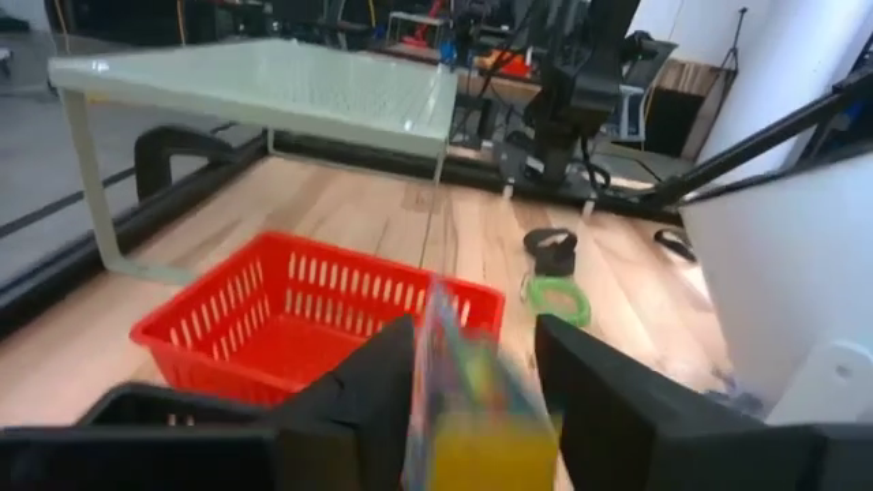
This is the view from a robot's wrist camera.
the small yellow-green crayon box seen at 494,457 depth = 70 millimetres
